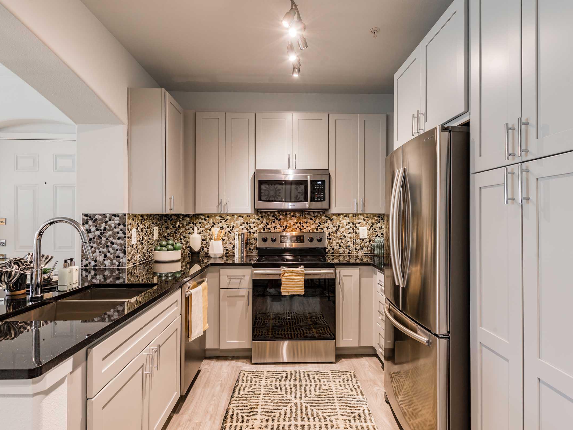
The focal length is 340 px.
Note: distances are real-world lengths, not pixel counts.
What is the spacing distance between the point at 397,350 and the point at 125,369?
1.58m

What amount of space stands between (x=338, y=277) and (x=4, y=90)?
11.7 feet

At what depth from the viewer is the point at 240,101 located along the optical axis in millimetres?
3749

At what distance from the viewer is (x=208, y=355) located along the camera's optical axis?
3.28 m

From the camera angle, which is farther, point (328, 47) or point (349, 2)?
point (328, 47)

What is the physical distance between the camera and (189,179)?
11.5 feet

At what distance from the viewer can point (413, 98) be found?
2.24m

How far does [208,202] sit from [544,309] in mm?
2966

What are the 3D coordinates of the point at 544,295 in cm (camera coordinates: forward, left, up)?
(114, -90, -28)

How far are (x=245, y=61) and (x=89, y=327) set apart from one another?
2.46 m

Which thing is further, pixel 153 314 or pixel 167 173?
pixel 167 173

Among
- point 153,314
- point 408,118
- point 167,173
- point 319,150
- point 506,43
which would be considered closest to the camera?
point 506,43

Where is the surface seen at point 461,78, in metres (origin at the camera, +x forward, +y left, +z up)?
(1.65, -0.88, 0.68)

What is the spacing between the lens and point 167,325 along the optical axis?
2112 millimetres

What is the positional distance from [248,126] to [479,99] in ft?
7.88

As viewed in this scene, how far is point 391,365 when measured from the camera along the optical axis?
7.44 feet

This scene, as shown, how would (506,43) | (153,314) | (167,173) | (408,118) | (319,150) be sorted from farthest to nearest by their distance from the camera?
(319,150) → (167,173) → (408,118) → (153,314) → (506,43)

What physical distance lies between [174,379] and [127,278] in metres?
0.75

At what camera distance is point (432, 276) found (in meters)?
1.68

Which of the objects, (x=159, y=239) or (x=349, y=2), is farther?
(x=159, y=239)

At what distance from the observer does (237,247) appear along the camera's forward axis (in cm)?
354

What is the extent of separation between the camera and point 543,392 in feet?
3.81

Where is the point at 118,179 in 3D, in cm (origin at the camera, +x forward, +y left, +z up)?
(274, 135, 29)
